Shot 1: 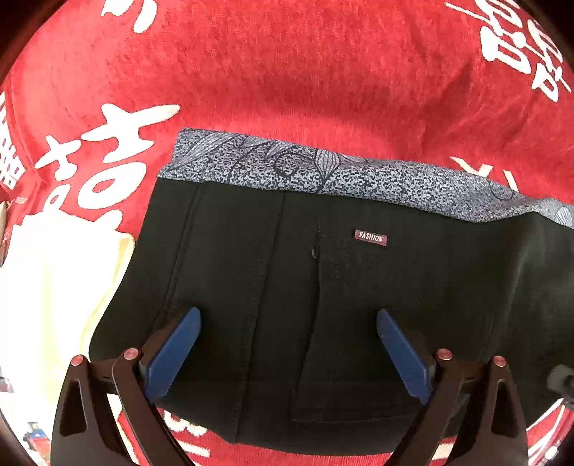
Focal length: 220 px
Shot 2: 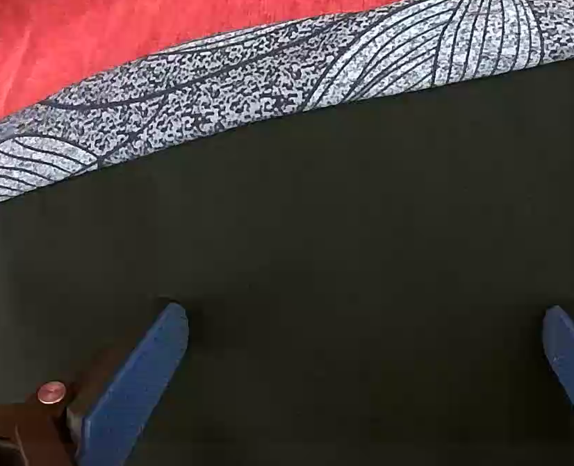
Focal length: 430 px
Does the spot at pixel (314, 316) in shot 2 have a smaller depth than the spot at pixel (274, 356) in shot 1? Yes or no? No
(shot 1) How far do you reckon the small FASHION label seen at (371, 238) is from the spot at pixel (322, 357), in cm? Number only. 7.7
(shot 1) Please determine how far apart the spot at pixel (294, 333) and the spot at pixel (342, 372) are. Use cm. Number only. 3.5
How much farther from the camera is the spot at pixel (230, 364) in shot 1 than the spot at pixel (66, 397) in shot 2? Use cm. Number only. 2.6
